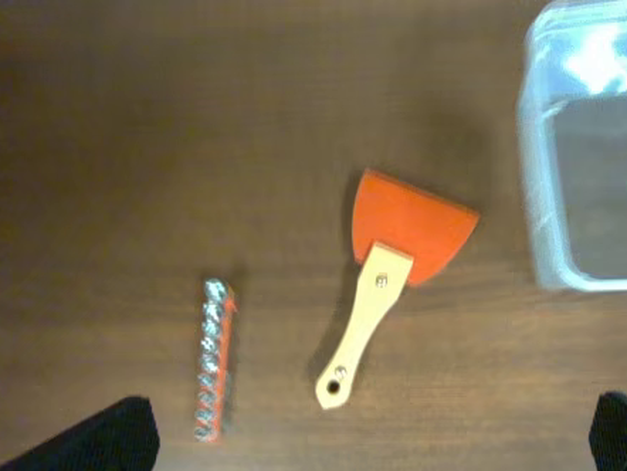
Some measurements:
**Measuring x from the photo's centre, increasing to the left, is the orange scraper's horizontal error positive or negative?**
negative

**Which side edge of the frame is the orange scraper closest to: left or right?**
right

